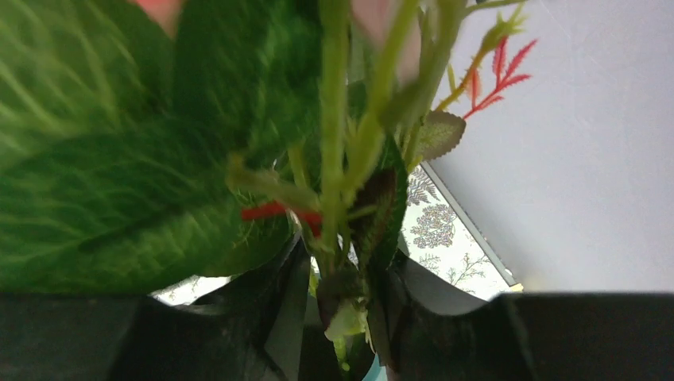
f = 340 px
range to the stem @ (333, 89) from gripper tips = 8.9 cm
